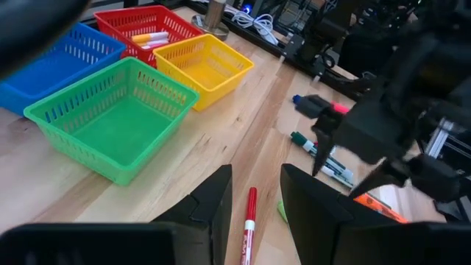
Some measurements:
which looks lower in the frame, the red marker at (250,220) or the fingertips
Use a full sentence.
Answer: The red marker at (250,220) is lower in the frame.
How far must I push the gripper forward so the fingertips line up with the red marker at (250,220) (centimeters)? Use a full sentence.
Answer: Measured along the approach axis, the fingertips are short of the red marker at (250,220) by 13.1 cm.
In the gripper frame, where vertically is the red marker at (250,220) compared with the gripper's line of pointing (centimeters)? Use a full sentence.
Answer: In the gripper's frame, the red marker at (250,220) sits relative to its pointing line, up or down, at 13.3 cm down.
